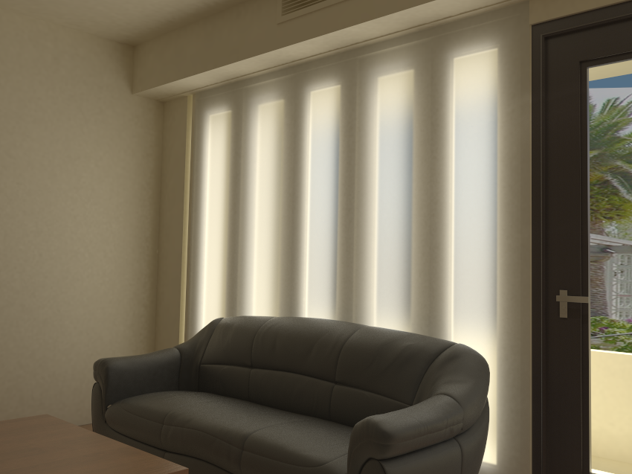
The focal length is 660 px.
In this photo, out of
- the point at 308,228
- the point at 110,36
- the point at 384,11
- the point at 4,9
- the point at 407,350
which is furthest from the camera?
the point at 110,36

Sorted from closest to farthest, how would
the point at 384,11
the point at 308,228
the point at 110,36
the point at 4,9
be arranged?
the point at 384,11, the point at 308,228, the point at 4,9, the point at 110,36

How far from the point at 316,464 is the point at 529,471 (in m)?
1.12

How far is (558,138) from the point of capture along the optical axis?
318cm

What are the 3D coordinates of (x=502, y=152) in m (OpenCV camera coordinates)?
(0.95, -0.43, 3.34)

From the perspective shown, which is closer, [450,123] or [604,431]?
[604,431]

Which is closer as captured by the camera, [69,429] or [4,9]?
[69,429]

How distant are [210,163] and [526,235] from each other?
2.66 meters

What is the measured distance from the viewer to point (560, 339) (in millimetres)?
3139

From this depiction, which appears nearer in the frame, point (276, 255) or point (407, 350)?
point (407, 350)

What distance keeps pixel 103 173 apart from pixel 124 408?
6.92 ft

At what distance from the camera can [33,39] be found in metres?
4.81

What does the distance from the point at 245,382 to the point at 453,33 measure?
7.64ft

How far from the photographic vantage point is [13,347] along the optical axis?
4689mm

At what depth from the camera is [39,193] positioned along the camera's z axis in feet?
15.8

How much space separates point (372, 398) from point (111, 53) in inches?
140

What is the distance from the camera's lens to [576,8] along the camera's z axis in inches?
122

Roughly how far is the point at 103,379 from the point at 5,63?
2378 mm

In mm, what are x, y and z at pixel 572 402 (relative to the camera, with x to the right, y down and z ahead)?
(1198, 771, 3087)

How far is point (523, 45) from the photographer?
329 centimetres

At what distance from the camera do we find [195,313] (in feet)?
16.7

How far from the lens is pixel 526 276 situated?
3.23 m

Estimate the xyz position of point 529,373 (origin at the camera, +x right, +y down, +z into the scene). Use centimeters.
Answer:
(104, 67, 321)
